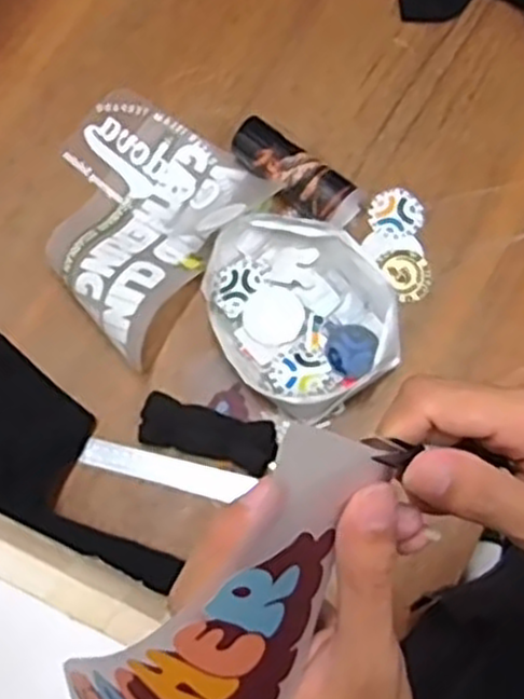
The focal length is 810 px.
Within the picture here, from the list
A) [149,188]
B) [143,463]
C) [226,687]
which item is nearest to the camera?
[226,687]

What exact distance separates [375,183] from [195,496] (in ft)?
1.21

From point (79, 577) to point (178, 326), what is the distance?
0.29m

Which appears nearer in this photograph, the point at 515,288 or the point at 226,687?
the point at 226,687

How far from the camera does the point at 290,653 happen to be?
247mm

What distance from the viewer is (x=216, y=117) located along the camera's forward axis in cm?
86.9

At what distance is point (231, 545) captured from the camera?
0.22 metres

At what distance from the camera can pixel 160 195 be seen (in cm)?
85.2

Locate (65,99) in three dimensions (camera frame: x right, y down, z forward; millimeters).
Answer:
(-206, -262, 885)

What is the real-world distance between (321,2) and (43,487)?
23.26 inches

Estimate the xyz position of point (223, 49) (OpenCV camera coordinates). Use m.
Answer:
(-0.040, -0.321, 0.894)

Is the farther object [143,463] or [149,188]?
[149,188]

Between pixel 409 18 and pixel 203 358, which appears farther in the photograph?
pixel 409 18

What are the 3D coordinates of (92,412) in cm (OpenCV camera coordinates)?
(-16.4, 6.2, 79.1)

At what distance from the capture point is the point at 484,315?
0.80 m

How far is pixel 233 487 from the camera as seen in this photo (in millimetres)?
763

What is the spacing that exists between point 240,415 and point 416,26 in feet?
1.52

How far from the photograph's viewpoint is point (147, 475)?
77.5cm

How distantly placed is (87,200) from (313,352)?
28.5 centimetres

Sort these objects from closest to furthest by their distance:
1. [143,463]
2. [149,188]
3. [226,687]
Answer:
[226,687] → [143,463] → [149,188]

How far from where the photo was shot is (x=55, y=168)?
2.835 feet

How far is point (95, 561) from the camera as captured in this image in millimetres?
619

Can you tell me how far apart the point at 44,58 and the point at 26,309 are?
0.917 feet
